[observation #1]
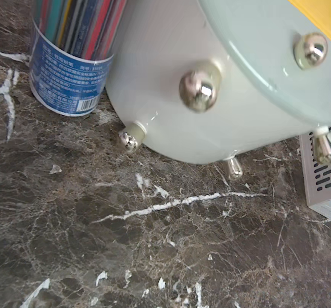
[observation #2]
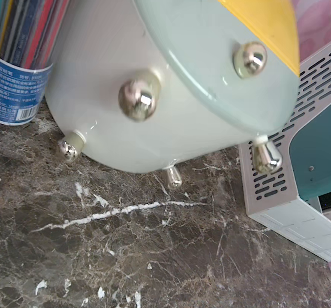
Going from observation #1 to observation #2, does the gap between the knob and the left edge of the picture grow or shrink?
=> shrink
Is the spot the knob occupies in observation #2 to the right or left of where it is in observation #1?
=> left
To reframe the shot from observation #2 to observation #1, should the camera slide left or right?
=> left
